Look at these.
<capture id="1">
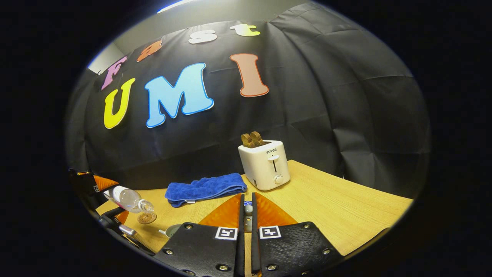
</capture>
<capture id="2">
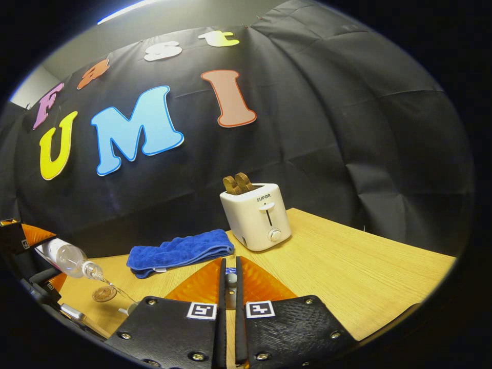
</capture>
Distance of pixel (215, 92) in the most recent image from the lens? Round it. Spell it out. Fifty-eight centimetres
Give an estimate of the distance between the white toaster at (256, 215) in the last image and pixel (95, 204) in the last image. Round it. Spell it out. Sixty-one centimetres
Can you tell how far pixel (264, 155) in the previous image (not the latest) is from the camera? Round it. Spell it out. Thirty-six centimetres
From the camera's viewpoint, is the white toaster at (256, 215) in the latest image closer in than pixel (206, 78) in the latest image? Yes
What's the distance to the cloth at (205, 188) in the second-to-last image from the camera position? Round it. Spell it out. Forty-three centimetres
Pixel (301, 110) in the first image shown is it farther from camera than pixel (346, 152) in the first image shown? Yes
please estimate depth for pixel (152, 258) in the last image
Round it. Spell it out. Thirty-seven centimetres
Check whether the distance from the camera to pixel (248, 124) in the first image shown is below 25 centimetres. No
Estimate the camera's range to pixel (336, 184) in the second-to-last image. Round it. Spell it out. Twenty-seven centimetres
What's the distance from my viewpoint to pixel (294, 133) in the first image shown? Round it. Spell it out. Sixty-six centimetres
